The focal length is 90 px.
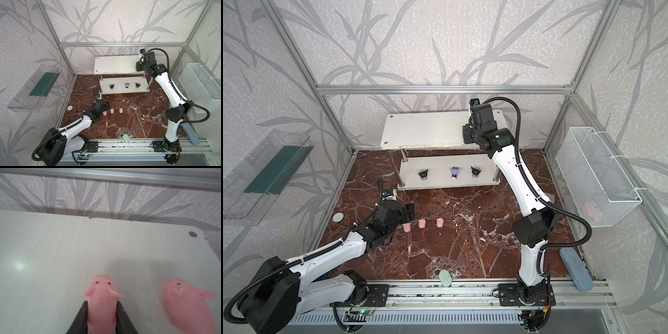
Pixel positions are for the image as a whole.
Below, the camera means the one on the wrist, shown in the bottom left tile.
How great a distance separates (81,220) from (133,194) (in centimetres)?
19.9

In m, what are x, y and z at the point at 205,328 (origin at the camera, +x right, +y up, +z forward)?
(0.074, -0.057, 0.081)

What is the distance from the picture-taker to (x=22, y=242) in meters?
0.136

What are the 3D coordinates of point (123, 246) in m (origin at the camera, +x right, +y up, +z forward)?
(0.019, 0.007, 0.148)

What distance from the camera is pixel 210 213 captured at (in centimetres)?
30.8

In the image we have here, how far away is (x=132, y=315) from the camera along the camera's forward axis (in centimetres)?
10.1

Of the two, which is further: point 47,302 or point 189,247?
point 189,247

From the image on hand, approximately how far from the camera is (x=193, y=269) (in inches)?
5.33

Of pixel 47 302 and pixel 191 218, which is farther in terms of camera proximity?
pixel 191 218

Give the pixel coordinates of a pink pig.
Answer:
(101, 290)

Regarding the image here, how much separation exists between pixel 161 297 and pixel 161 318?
0.020 metres

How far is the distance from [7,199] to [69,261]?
1.595 ft

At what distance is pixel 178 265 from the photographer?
13.7 cm

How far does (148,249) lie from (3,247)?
0.737ft

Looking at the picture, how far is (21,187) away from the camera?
0.304m

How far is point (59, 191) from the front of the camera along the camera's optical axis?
0.989 feet

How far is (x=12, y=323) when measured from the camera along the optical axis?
85 millimetres

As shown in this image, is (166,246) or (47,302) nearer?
(47,302)
